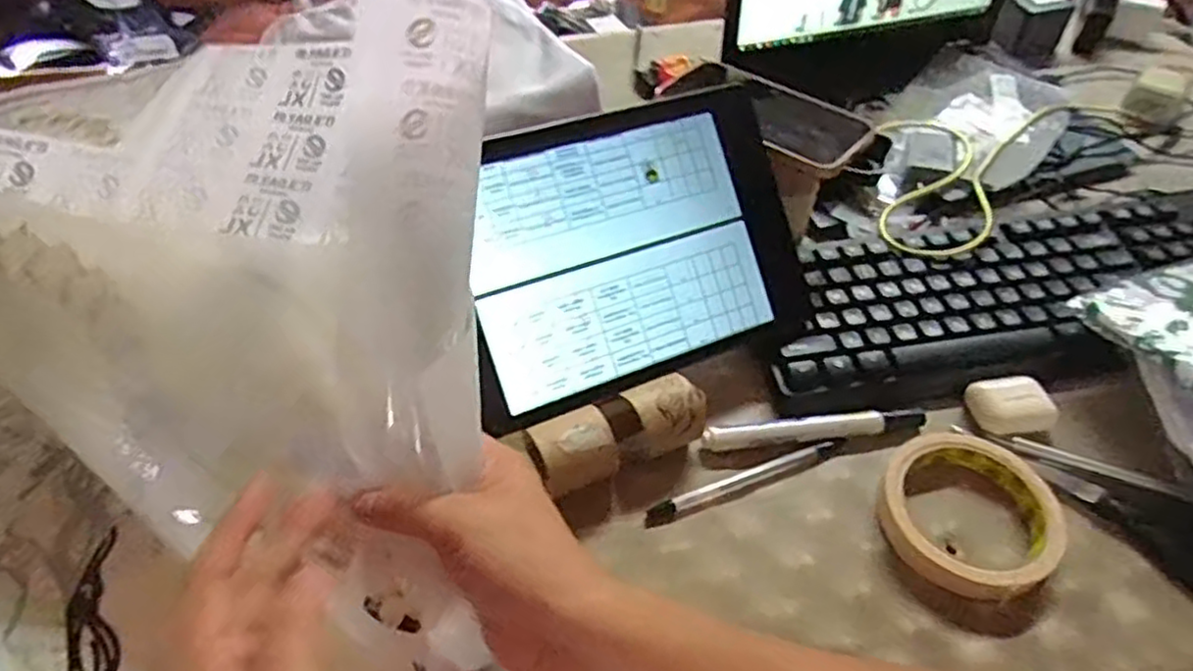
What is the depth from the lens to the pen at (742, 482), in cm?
42.9
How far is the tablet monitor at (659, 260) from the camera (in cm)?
44.2
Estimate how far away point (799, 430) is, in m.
0.441
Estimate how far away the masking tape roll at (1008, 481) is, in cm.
40.5
